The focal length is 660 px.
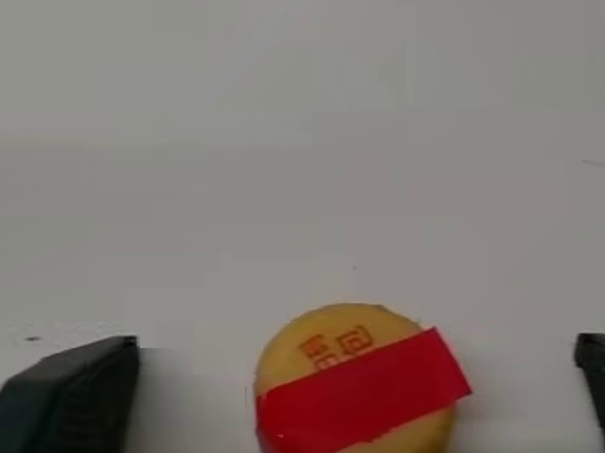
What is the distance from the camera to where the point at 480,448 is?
0.312 feet

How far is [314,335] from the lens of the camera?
9.2 centimetres

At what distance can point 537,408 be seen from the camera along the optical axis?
98 mm

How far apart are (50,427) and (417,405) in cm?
4.6

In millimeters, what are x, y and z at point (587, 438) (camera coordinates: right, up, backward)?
(42, -31, -95)

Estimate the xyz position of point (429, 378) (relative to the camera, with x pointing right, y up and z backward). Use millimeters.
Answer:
(17, -21, -87)

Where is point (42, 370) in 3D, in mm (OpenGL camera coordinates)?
(-31, -17, -76)

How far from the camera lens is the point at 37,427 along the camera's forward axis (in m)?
0.065

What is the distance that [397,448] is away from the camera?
0.268ft

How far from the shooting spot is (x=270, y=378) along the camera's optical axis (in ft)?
0.288

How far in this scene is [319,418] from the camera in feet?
0.275

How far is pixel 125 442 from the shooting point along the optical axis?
94mm

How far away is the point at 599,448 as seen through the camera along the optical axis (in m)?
0.094
